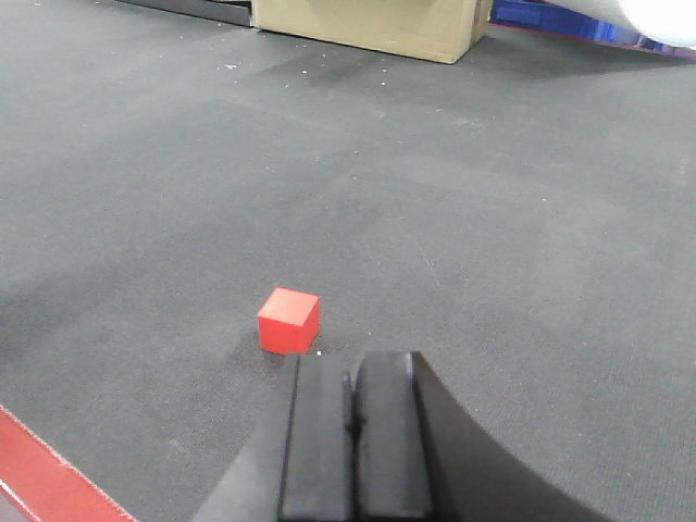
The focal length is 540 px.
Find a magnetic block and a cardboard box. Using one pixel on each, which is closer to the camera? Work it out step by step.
Magnetic block: pixel (288, 318), depth ≈ 38.8 cm
Cardboard box: pixel (429, 29), depth ≈ 99.3 cm
Comparison: 38.8 < 99.3
Answer: magnetic block
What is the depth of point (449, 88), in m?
0.898
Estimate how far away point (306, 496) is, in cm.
7.8
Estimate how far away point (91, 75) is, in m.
0.910
